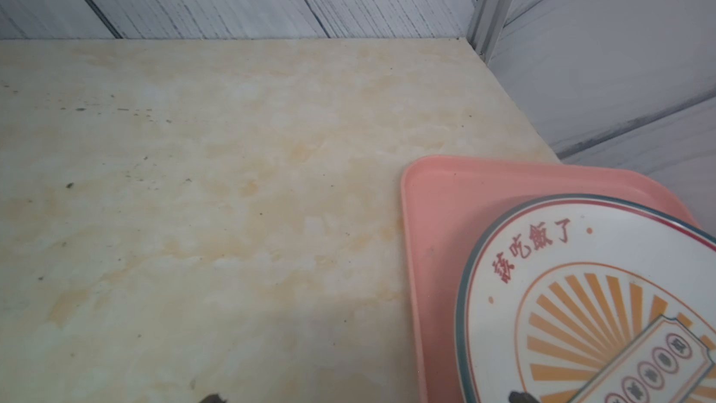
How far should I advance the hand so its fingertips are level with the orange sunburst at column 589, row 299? I'd say 7.0 cm.
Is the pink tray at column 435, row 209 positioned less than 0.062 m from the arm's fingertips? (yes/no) No
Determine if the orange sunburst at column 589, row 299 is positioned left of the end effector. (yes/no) No
